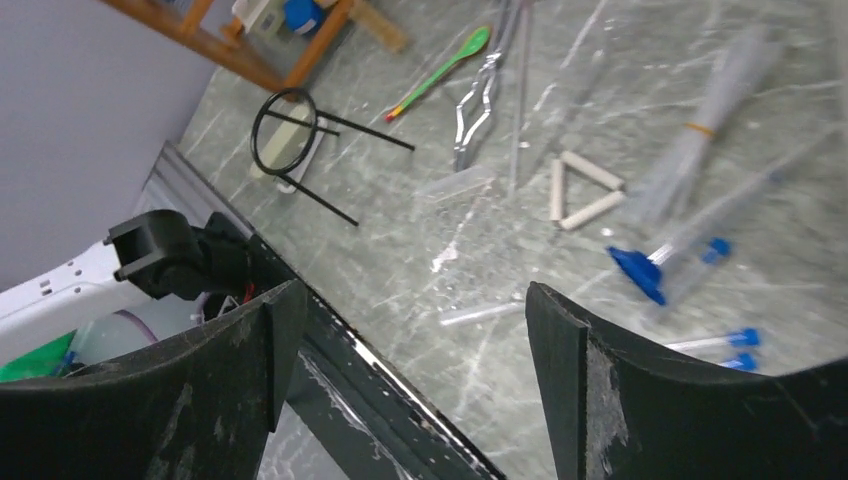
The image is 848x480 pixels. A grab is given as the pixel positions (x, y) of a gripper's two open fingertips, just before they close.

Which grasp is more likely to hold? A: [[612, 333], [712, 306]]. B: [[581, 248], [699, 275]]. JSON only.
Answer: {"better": "B", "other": "slips"}

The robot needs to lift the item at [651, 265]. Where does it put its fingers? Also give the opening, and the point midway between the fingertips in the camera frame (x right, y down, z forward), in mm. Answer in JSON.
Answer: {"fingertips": [[623, 288], [664, 254]], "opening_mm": 40, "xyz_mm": [166, 26, 338]}

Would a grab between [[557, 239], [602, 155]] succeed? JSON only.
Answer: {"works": true}

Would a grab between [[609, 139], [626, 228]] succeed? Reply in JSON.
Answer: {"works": false, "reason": "slips"}

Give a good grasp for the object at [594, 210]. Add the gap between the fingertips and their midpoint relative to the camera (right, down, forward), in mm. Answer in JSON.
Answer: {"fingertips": [[538, 222], [619, 161]], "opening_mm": 85, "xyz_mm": [127, -39, 377]}

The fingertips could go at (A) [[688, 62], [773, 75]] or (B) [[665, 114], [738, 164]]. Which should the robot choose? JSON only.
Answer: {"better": "B", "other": "misses"}

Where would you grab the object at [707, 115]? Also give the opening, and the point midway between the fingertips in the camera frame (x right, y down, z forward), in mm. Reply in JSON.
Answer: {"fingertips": [[678, 117], [734, 135]], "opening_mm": 42, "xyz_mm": [213, -87, 334]}

